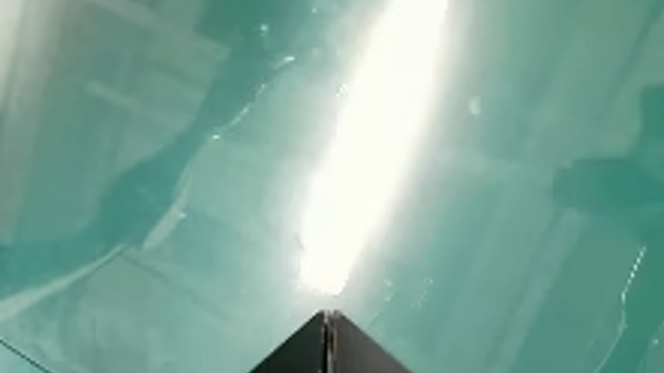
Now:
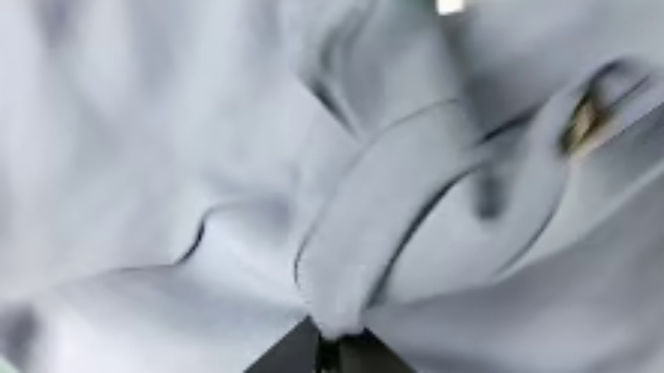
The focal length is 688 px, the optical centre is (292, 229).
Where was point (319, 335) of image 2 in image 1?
on the gripper
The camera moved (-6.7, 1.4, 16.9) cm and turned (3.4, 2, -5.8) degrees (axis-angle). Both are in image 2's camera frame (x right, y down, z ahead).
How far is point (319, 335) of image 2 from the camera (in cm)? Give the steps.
Match in image 1: it moves with the camera, so can't triangulate
Estimated depth ≈ 15.2 cm
